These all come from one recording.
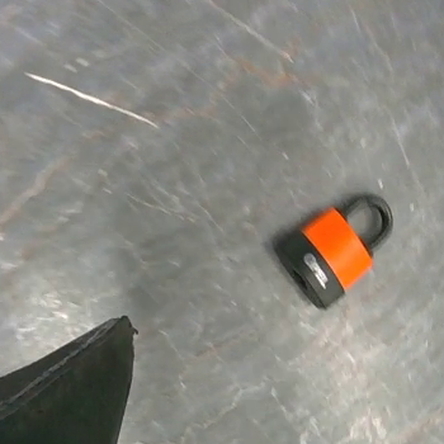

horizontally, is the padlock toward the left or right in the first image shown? right
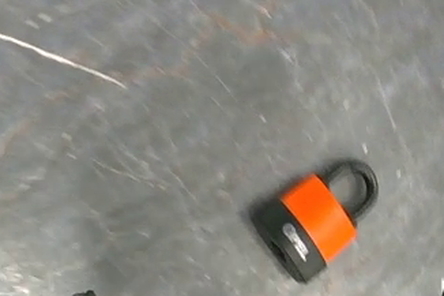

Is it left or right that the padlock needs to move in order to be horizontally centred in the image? left
